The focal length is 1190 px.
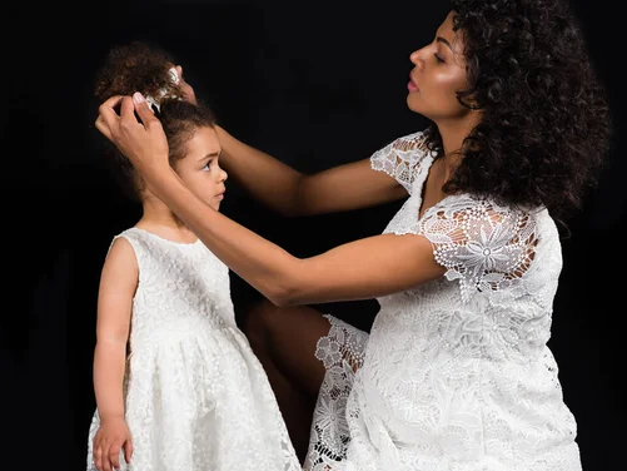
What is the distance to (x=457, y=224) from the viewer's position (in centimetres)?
235

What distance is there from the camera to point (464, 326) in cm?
246

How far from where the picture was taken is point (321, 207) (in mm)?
2957

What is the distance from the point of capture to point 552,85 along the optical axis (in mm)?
2366

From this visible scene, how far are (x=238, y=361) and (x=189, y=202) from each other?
0.41 m

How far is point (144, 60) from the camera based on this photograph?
8.27ft

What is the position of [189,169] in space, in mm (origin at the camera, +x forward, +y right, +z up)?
(2454, -256, 136)

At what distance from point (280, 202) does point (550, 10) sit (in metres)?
0.87

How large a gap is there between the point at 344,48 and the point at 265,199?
1.65 feet

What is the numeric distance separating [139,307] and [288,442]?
0.42m

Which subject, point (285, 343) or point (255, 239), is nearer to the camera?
point (255, 239)

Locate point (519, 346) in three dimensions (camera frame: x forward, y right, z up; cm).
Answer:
(252, 44, -24)

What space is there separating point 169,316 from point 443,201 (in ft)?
1.99

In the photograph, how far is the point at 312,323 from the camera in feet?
9.24

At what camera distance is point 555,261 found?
2480 mm

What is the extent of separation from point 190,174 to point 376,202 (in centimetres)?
64

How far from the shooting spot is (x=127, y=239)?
241 centimetres

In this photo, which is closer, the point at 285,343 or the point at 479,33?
the point at 479,33

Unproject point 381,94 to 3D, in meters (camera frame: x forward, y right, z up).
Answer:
(3.18, 0.18, 0.38)

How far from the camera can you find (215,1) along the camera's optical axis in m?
3.05

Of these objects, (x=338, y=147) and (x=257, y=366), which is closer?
(x=257, y=366)
